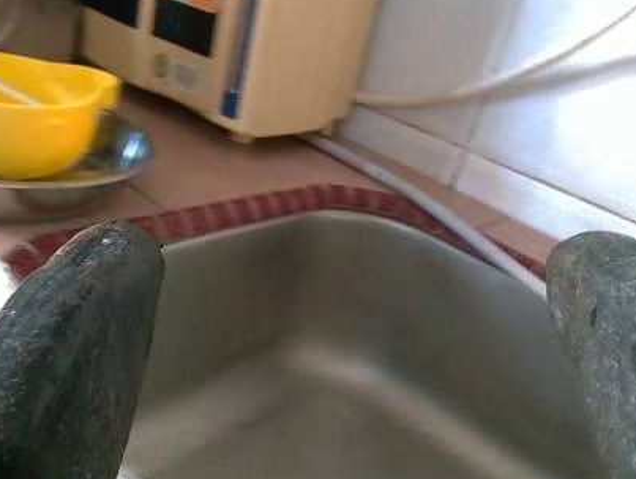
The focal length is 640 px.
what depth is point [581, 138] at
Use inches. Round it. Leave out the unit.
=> 19
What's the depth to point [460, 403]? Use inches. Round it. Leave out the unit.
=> 19
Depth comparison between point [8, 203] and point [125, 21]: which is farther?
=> point [125, 21]
